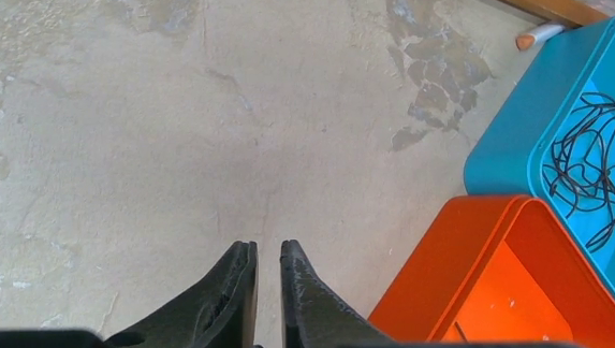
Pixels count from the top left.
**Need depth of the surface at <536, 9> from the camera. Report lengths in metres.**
0.366 metres.

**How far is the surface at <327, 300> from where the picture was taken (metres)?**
0.094 metres.

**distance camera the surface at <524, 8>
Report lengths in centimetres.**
37.2 centimetres.

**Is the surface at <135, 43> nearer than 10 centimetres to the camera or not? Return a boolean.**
False

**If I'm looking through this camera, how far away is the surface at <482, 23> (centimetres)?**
36.0 centimetres.

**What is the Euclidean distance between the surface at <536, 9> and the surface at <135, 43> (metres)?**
0.306 metres.

